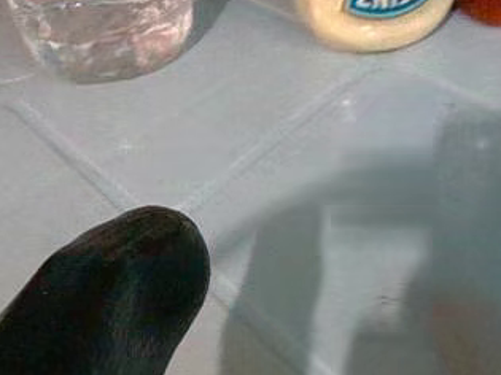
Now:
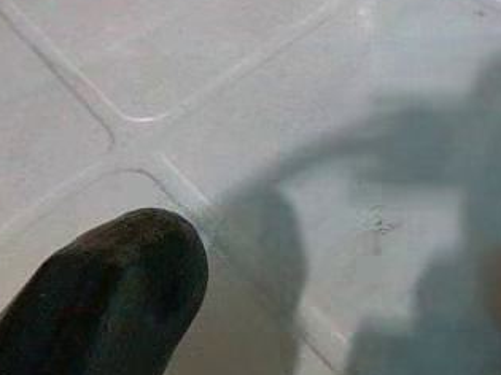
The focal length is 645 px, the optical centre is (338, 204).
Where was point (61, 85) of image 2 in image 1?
[80, 178]
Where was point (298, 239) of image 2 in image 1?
[310, 313]
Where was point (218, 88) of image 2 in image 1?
[225, 178]
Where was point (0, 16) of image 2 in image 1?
[14, 114]
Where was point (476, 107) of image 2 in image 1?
[452, 189]
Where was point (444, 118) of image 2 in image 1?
[426, 200]
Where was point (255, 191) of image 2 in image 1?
[268, 272]
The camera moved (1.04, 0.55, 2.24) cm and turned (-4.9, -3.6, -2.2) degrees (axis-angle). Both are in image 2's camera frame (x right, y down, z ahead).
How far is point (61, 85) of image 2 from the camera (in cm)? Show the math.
Same point in image 1: (80, 178)
Lens distortion: small
Without the rotation = (80, 178) rotated by (4.9, 3.6, 2.2) degrees = (126, 115)
Disparity in x = 126 − 61 = 65 px
Pixels from centre = 126 − 338 = -212 px
Depth = (focal length × move right − pixels from centre × move ahead) ÷ disparity = (645 × 1.04 − (-212) × 2.24) ÷ 65 = (670.8 − (-474.88)) ÷ 65 = 1145.68 ÷ 65 = 17.6 cm
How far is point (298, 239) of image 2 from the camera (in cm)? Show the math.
Same point in image 1: (310, 313)
Lens distortion: small
Without the rotation = (310, 313) rotated by (4.9, 3.6, 2.2) degrees = (348, 256)
Disparity in x = 348 − 298 = 50 px
Pixels from centre = 348 − 338 = 10 px
Depth = (focal length × move right − pixels from centre × move ahead) ÷ disparity = (645 × 1.04 − 10 × 2.24) ÷ 50 = (670.8 − 22.4) ÷ 50 = 648.4 ÷ 50 = 13.0 cm
